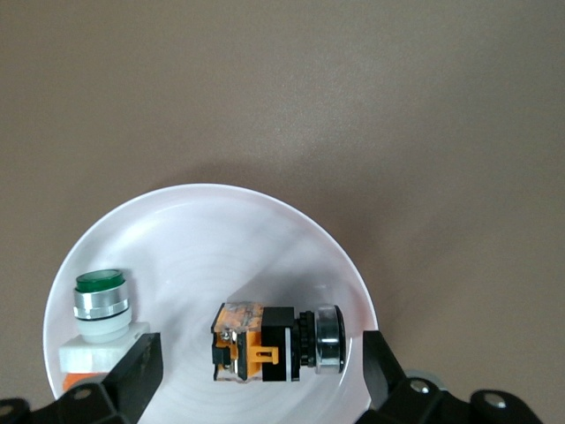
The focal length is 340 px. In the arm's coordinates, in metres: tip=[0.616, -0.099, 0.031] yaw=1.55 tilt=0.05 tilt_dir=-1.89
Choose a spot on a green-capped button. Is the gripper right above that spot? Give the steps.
Green-capped button: pixel (99, 280)
Going straight down, the gripper lands at: (263, 329)
Offset right in the picture ≈ -0.090 m
Offset up in the picture ≈ 0.022 m
Picture right, in the arm's axes = (cos(yaw), sin(yaw)) = (cos(1.55), sin(1.55)) = (0.021, 1.000)
Picture up, in the arm's axes = (-sin(yaw), cos(yaw)) = (-1.000, 0.021)
Move = offset right × picture right + offset up × picture up = -0.090 × (0.021, 1.000) + 0.022 × (-1.000, 0.021) = (-0.024, -0.090) m
Target = tip + move = (0.616, -0.099) + (-0.024, -0.090) = (0.592, -0.189) m
Length of the move = √((-0.024)² + (-0.090)²) = 0.093 m
Lined up (within 0.02 m)? 0.093 ≥ 0.02, so no
